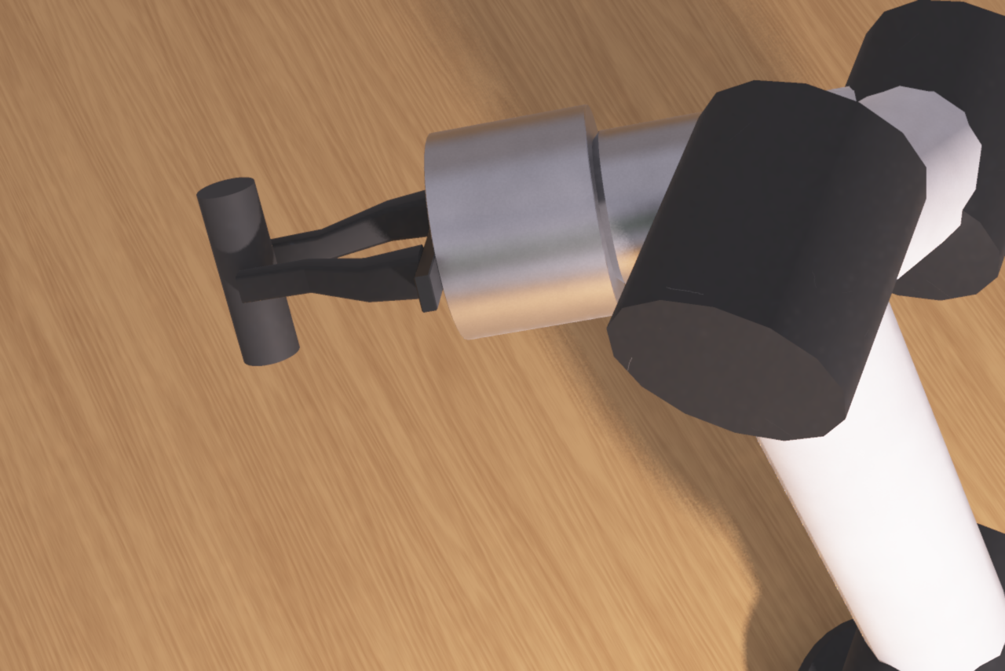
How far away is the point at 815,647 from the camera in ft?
3.040

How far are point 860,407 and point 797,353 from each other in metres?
0.074

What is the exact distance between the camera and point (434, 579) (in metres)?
0.972

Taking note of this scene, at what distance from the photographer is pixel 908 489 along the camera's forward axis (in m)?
0.671

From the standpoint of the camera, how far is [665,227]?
0.589 metres

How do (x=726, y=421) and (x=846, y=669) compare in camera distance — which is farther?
(x=846, y=669)

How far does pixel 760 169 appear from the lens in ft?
1.901

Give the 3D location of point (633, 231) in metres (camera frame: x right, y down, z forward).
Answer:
(0.049, -0.039, 0.722)

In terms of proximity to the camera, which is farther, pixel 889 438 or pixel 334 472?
pixel 334 472

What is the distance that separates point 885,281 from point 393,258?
0.210 m

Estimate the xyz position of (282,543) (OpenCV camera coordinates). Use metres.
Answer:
(-0.112, 0.105, 0.979)

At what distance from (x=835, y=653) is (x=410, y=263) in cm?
33.2

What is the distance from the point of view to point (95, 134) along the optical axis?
108.6 centimetres

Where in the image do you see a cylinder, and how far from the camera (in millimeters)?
[242, 251], 758 millimeters

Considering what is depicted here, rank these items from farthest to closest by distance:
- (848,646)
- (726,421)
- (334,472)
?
(334,472), (848,646), (726,421)

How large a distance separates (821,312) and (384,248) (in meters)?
0.519

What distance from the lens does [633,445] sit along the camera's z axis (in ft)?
3.303

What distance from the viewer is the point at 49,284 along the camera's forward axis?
3.422 ft
